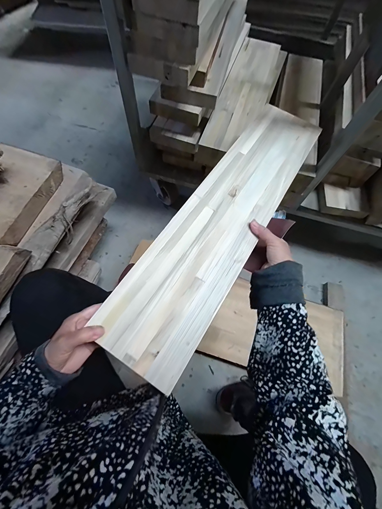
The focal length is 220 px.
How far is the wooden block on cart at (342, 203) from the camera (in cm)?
76.4
